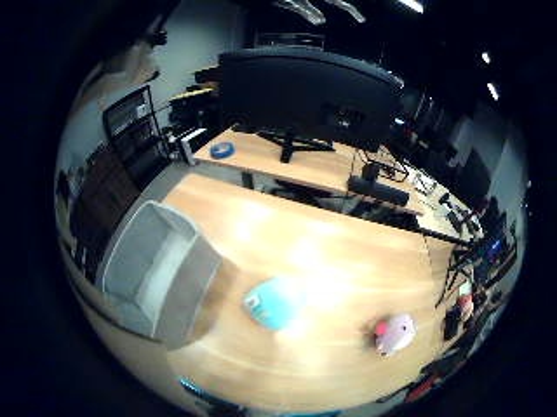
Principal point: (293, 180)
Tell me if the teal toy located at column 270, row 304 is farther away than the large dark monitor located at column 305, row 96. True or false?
false
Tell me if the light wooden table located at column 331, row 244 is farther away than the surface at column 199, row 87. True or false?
false
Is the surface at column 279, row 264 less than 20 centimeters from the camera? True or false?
false
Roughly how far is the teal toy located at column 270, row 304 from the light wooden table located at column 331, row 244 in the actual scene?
27.1 centimeters
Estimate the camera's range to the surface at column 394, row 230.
46.7 centimeters
